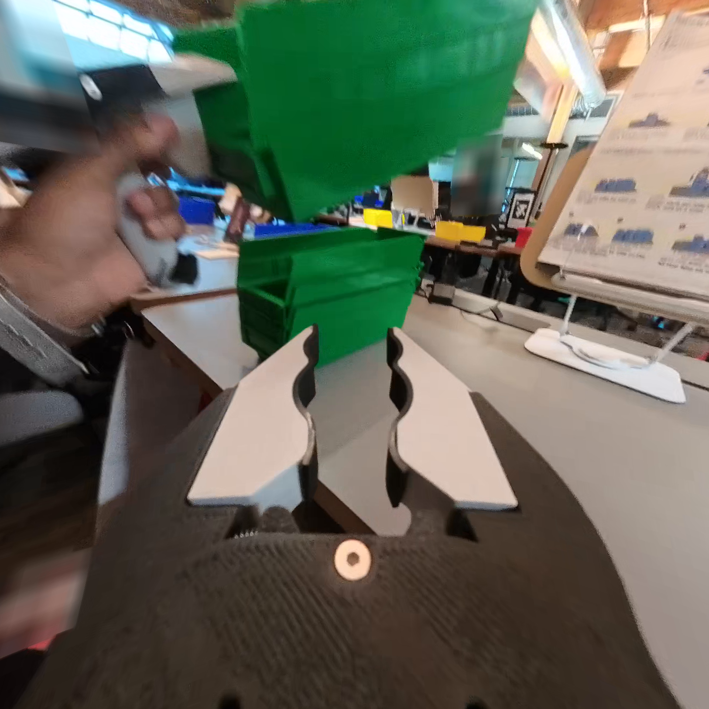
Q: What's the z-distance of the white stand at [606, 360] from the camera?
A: Looks like 52.0cm.
